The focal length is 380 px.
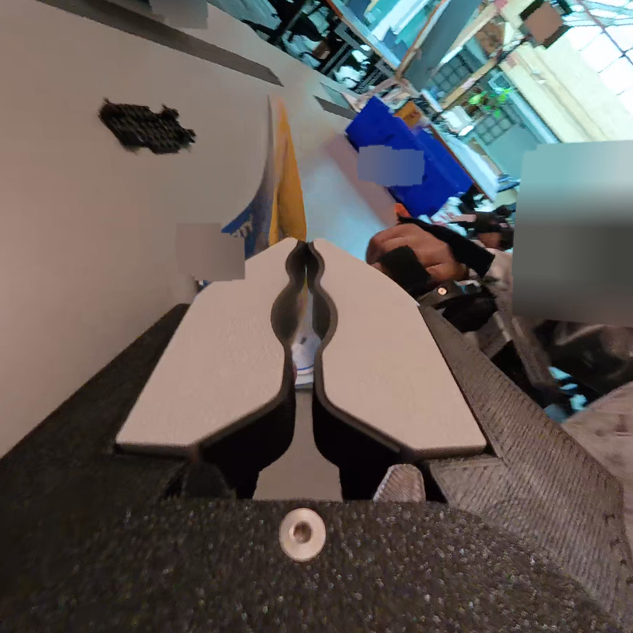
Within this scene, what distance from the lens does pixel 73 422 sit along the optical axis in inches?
2.67

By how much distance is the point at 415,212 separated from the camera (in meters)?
0.835

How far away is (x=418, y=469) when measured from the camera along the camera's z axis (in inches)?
2.58

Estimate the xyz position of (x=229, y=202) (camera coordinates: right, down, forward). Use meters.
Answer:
(-0.080, -0.107, 0.340)

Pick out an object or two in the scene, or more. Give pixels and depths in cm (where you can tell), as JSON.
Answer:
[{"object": "flat black studded lego plate", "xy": [147, 129], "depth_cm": 30.1}, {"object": "blue bin", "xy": [410, 140]}, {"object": "pale grey tabletop", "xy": [0, 209], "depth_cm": 18.7}]

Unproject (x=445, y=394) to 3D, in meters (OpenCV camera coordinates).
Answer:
(0.025, 0.014, 0.076)

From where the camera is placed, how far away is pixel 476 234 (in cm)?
109.3

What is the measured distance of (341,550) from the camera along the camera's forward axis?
52mm

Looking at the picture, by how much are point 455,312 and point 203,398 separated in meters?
0.273

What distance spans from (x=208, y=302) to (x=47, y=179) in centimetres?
19.5

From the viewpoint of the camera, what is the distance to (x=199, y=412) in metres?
0.071

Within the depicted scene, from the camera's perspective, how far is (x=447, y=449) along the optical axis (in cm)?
6.7

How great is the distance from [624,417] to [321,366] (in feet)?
1.171

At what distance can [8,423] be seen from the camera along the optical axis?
153mm
